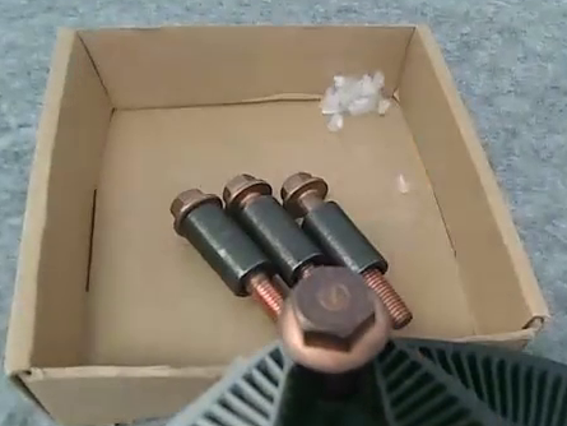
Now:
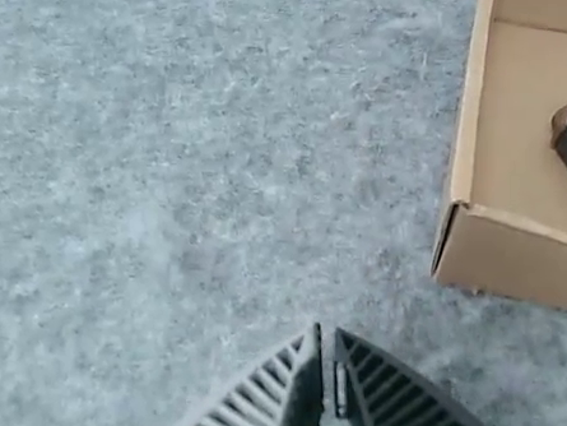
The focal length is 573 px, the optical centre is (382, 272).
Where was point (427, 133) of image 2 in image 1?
hidden
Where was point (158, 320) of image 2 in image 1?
out of view
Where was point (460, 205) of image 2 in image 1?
[20, 374]
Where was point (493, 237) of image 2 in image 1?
[79, 388]
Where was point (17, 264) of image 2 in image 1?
out of view
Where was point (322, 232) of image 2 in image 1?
out of view
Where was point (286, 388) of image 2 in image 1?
on the gripper
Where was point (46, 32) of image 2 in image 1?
out of view
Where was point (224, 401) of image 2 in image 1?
on the gripper
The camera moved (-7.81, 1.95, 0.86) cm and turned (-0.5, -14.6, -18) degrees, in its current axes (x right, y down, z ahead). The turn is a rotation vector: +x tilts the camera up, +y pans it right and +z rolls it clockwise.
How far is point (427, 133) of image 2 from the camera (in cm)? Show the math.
Match in image 1: hidden, so can't triangulate
Depth by eye ≈ 23.1 cm
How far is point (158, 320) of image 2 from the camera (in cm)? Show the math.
Match in image 1: out of view, so can't triangulate
Depth by eye ≈ 17.8 cm
